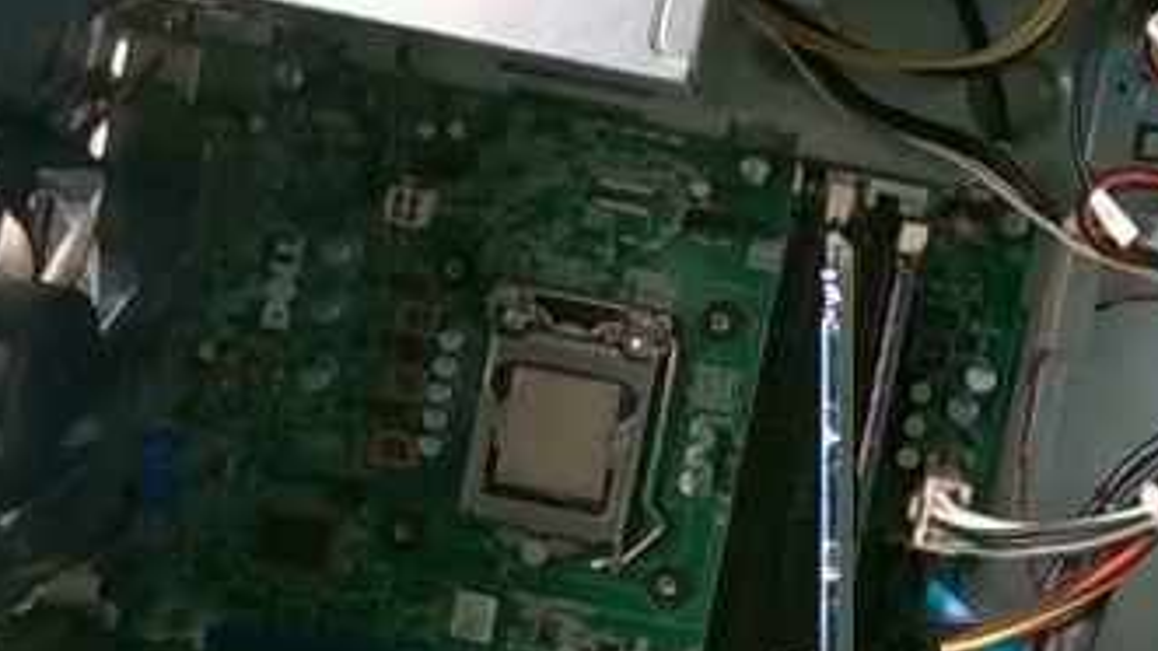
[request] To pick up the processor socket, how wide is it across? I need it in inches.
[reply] about 1.8 inches
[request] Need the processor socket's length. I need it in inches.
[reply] about 2.6 inches
